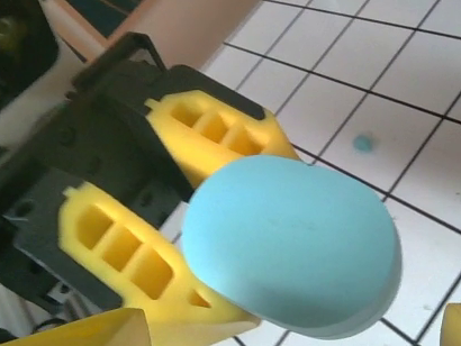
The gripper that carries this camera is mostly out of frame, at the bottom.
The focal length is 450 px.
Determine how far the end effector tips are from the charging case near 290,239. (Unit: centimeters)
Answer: 2.1 centimeters
